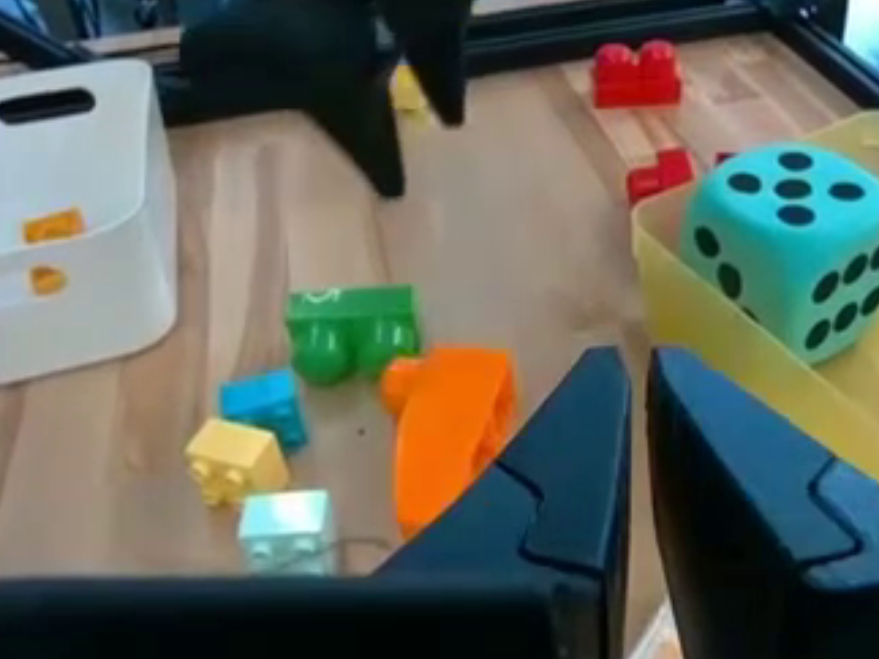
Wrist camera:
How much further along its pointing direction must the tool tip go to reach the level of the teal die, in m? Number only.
0.26

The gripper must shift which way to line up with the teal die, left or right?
right

